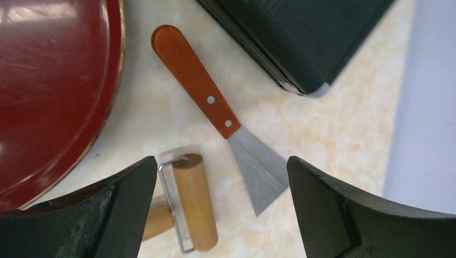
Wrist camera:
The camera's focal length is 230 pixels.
Q: If this photo were printed and then turned round through a full circle, which side would the round red plate at (62, 34) be on, left or right?
(A) left
(B) right
A: A
Q: Counting pixel columns from the left edge, does the round red plate at (62, 34) come after the middle column?
(A) yes
(B) no
A: B
